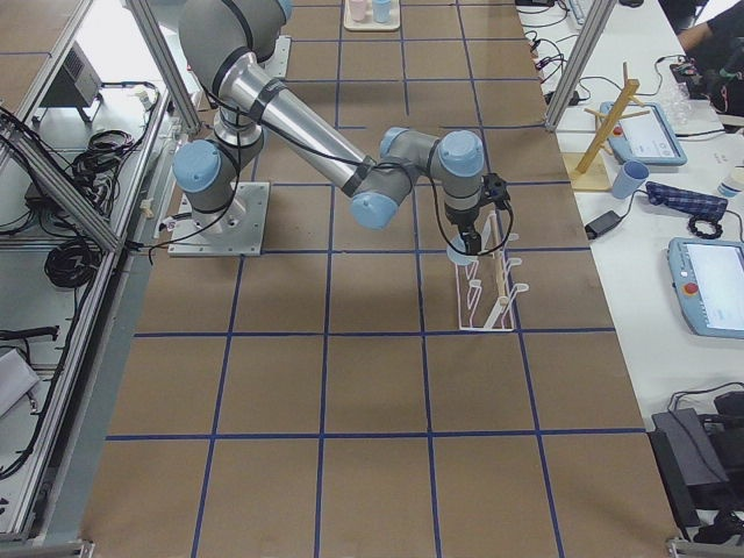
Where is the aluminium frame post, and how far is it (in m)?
(587, 41), 1.142 m
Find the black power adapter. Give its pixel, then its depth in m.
(601, 224), 1.283 m
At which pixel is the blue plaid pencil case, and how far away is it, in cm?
(665, 197), 131.4 cm
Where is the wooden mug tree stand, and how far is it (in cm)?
(591, 170), 140.1 cm
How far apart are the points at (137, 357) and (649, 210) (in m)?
1.515
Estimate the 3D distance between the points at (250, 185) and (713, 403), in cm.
134.4
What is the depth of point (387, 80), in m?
1.537
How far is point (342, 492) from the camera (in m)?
0.889
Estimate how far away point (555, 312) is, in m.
1.083
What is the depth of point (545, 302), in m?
1.095
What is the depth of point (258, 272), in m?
1.150
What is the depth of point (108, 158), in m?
2.223
